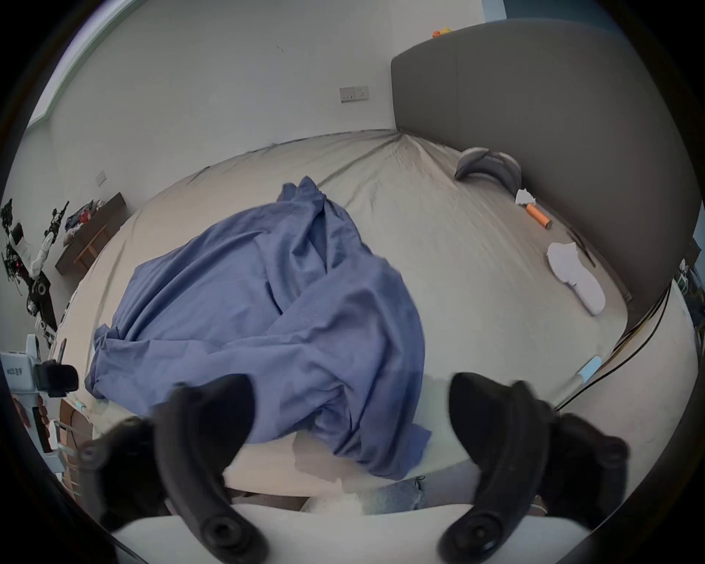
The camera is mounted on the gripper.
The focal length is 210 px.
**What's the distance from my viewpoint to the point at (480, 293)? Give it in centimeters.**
21.6 centimeters

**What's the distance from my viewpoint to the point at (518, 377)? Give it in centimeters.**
14.6 centimeters

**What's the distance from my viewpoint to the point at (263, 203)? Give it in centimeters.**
44.0 centimeters

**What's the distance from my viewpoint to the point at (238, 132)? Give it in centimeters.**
97.3 centimeters

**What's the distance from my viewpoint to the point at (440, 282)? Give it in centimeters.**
23.4 centimeters

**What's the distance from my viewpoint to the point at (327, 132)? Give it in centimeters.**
110.0 centimeters

